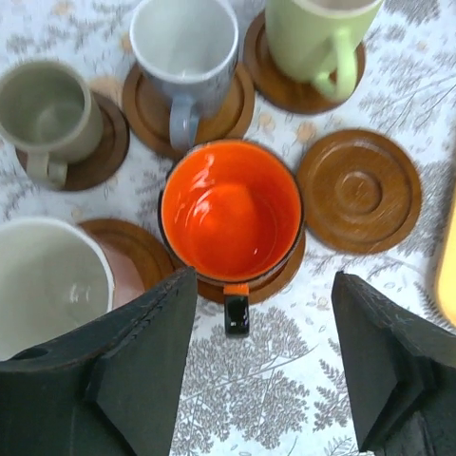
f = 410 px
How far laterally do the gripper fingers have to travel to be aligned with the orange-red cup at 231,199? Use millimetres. 30 millimetres left
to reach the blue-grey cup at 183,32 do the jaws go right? No
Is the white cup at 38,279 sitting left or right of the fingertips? Left
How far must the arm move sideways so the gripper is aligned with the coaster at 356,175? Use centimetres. 7.5 centimetres right
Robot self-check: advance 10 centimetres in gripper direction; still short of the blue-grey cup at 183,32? Yes
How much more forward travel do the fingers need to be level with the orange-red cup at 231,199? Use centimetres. 14.8 centimetres
